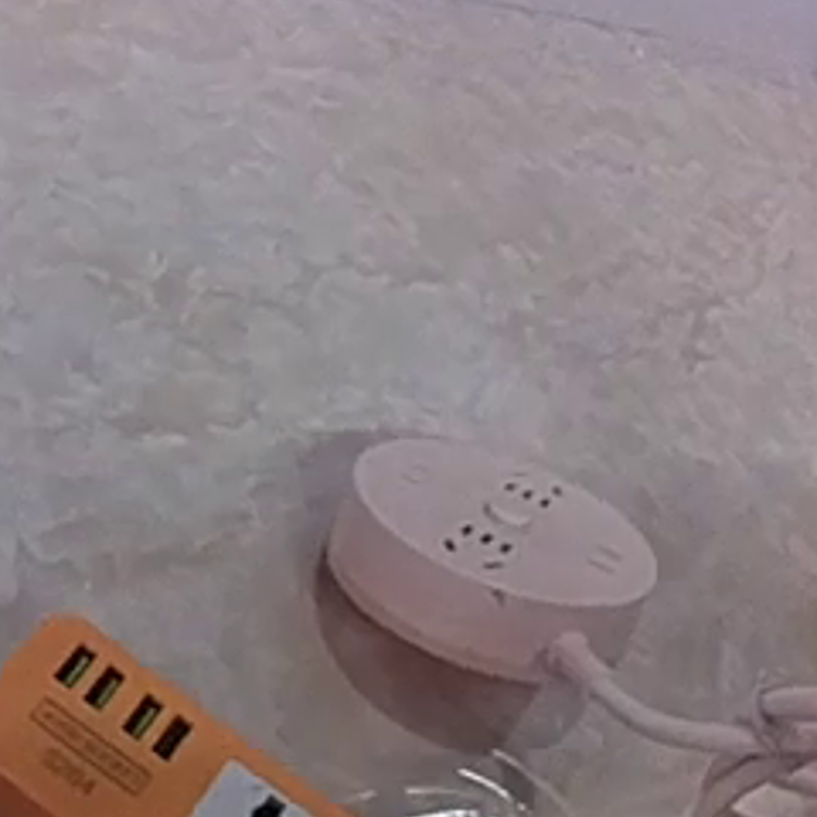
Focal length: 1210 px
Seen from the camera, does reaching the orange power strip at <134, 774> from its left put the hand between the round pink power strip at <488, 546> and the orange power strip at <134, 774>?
no

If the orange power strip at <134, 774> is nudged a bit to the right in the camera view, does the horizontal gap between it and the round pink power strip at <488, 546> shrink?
yes

